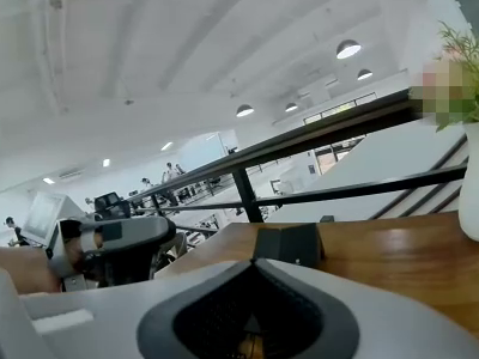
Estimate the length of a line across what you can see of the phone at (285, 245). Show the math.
True size: about 12.9 cm
Opposite edges: (255, 245), (321, 245)
Size in pixels = 321 - 255 = 66 px
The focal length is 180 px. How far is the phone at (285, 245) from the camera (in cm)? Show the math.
Distance from the camera = focal length * true size / size in pixels = 180 * 12.9 / 66 = 35.2 cm
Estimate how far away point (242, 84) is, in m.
5.195
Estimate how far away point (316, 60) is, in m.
4.452
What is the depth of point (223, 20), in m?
2.906
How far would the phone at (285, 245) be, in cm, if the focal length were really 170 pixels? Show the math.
Distance from the camera = focal length * true size / size in pixels = 170 * 12.9 / 66 = 33.2 cm
